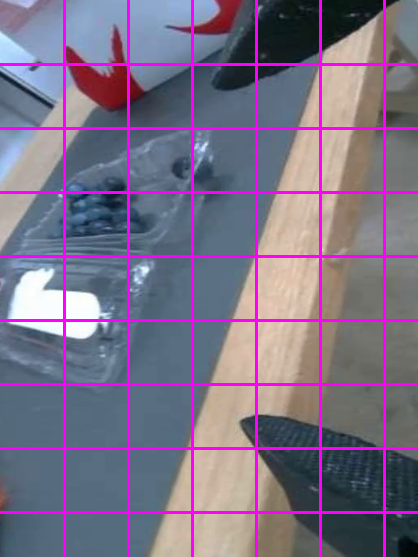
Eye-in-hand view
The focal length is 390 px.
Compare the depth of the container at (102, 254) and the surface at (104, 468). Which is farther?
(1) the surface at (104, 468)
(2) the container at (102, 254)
(2)

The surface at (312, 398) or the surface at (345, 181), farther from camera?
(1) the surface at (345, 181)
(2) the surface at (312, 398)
(1)

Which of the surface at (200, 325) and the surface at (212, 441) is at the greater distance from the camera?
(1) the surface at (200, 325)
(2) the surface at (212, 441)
(1)

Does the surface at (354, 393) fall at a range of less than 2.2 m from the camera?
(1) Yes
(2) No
(1)

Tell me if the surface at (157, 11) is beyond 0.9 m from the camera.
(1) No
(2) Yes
(1)

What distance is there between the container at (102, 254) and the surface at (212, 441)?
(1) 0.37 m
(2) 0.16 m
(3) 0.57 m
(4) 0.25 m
(2)

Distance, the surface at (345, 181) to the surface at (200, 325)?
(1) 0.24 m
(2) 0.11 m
(2)

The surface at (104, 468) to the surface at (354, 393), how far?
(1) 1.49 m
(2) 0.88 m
(2)

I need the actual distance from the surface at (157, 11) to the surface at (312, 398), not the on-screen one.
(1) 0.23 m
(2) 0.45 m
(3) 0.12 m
(2)

